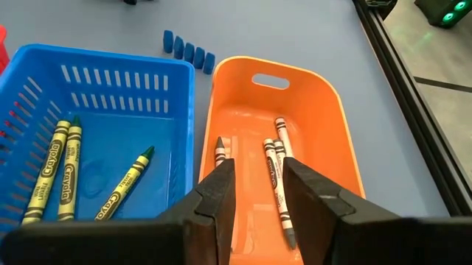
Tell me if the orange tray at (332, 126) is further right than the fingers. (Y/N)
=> Y.
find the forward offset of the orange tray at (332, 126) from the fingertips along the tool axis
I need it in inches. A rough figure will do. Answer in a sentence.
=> The axial distance from the jaws to the orange tray at (332, 126) is 3 in.
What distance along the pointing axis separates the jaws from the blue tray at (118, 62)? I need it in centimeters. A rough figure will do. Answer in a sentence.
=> Counting only the direction the gripper points, the blue tray at (118, 62) is ahead of the jaw tips by 8 cm.
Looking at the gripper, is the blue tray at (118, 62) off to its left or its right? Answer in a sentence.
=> Aligning the TCP with the blue tray at (118, 62) requires a shift to the left.
